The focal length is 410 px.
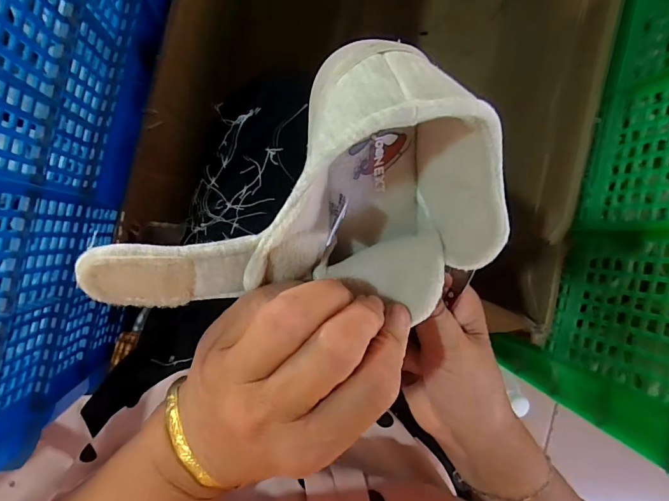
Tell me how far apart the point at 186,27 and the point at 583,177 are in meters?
0.49

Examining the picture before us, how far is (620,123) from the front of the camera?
0.48 m

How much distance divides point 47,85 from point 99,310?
0.27m

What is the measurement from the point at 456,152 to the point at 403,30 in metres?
0.65

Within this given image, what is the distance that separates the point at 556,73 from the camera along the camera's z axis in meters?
0.56

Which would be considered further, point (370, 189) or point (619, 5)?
point (619, 5)

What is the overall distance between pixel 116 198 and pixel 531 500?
0.43 meters

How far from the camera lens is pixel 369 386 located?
0.15 metres

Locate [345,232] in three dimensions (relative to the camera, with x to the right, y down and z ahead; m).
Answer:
(0.005, -0.009, 0.207)

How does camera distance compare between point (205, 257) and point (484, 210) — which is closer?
point (205, 257)

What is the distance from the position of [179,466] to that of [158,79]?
0.38 metres

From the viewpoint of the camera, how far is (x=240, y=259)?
15.8 cm

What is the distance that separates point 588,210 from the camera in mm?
494

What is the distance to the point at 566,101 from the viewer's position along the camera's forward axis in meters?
0.53

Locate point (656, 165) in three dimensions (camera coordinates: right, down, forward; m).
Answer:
(0.317, -0.084, 0.425)

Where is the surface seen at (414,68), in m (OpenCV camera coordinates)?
(0.028, -0.065, 0.149)

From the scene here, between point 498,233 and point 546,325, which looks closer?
point 498,233

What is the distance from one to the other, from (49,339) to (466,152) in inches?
15.03

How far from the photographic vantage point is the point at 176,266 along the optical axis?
5.81 inches

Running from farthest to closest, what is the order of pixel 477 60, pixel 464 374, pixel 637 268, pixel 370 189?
pixel 477 60 → pixel 637 268 → pixel 464 374 → pixel 370 189

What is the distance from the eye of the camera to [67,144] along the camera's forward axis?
320 mm

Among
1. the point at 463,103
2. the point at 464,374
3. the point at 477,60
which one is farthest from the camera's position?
the point at 477,60

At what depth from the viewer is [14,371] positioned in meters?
0.32
